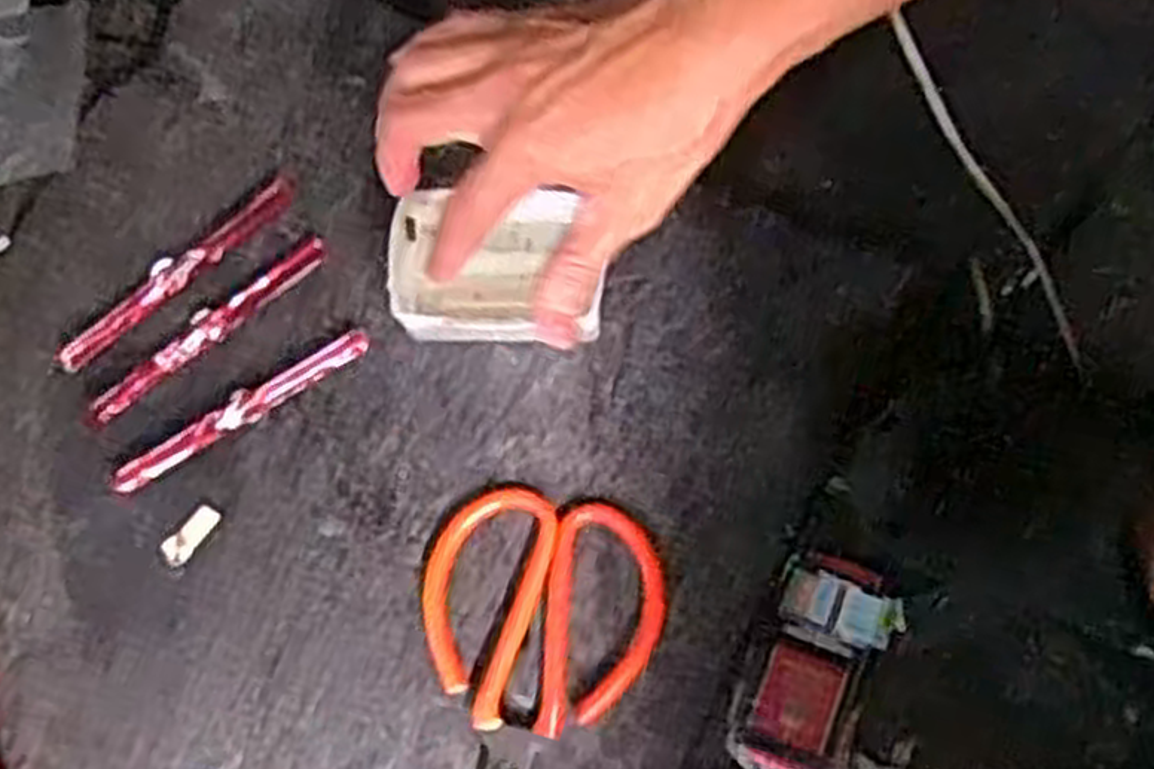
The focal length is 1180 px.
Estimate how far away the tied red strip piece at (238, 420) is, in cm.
58.2
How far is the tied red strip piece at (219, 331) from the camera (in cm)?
59.1
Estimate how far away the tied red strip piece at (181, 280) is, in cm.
59.3
